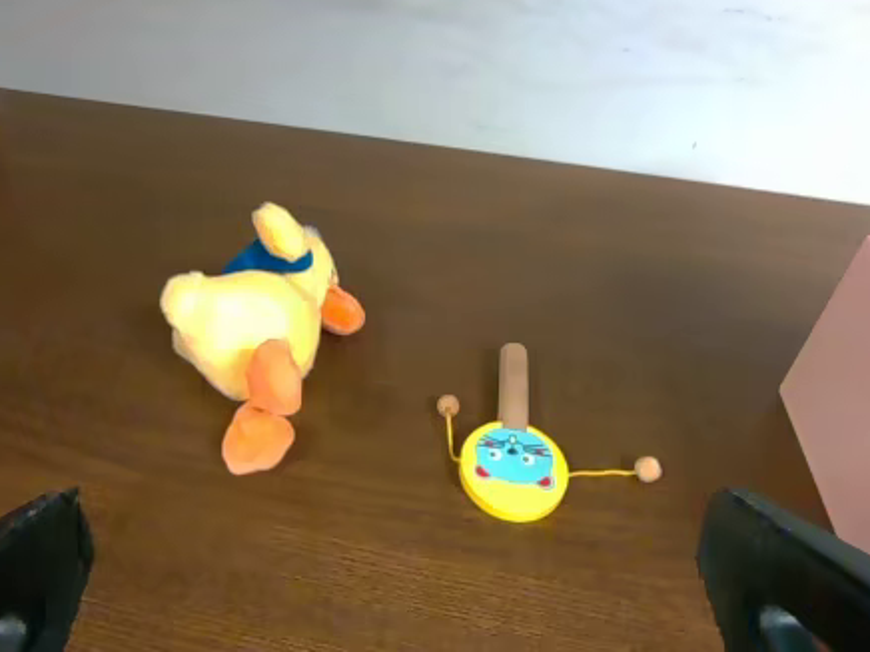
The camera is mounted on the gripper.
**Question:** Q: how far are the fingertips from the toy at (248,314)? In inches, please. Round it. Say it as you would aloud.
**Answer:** nine inches

